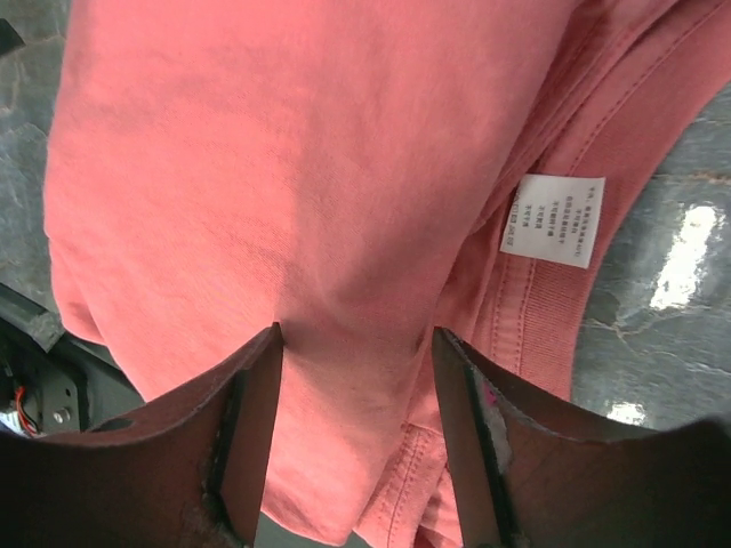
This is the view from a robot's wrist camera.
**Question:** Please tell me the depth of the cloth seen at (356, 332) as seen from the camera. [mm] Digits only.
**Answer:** 143

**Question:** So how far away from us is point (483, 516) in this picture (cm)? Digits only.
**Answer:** 9.0

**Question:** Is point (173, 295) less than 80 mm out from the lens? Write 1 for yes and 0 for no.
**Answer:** 0

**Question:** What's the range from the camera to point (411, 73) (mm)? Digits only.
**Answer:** 116

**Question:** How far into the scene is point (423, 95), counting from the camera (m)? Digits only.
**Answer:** 0.115

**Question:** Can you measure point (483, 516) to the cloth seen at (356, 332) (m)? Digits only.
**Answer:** 0.067

